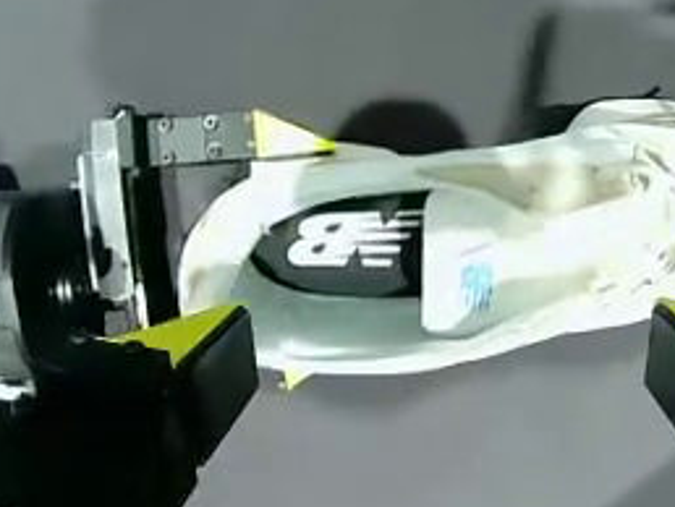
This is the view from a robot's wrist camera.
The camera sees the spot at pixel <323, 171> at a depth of 19 cm.
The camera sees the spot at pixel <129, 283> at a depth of 22 cm.
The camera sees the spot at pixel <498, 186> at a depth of 19 cm.
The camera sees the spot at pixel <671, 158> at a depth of 19 cm.
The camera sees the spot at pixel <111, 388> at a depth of 8 cm.
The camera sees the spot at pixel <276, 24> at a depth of 26 cm.
